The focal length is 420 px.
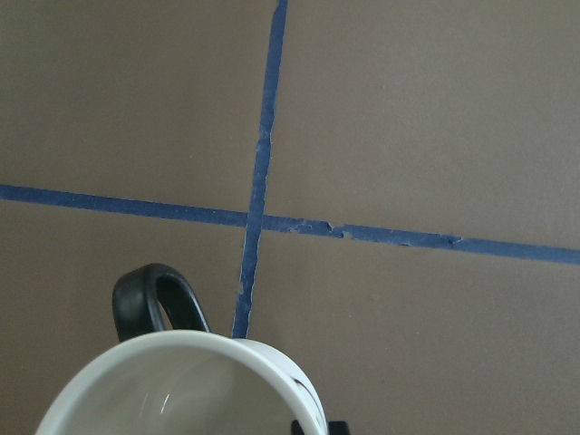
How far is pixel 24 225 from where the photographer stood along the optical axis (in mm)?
272

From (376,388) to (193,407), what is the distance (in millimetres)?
119

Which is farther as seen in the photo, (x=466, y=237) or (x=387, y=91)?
(x=387, y=91)

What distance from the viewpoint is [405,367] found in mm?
260

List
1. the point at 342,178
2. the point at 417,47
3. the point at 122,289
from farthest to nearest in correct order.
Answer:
the point at 417,47
the point at 342,178
the point at 122,289

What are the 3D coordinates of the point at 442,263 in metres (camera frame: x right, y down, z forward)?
(0.100, 0.029, 0.275)

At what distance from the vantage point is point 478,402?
0.841 feet

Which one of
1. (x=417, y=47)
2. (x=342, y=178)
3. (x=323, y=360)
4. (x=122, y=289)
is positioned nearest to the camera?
(x=122, y=289)

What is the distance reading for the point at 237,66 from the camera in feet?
0.99

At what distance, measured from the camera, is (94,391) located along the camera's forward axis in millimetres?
133

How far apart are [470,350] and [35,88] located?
0.34 metres

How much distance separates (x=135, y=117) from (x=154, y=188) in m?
0.05

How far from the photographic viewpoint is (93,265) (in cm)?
26.8

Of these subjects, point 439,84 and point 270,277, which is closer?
point 270,277

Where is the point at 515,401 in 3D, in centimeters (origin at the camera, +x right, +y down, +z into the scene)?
(13.8, 11.2, 25.7)

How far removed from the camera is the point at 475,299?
0.27 meters

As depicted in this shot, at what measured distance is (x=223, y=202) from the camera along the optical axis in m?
0.28

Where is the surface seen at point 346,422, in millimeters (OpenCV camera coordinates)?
(34, 122, 251)

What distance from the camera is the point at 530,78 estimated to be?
30.7 cm

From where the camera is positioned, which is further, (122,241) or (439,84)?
(439,84)

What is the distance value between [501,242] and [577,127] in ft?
0.35

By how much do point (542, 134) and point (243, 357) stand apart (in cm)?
26.8

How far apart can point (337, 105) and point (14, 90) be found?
22.6cm
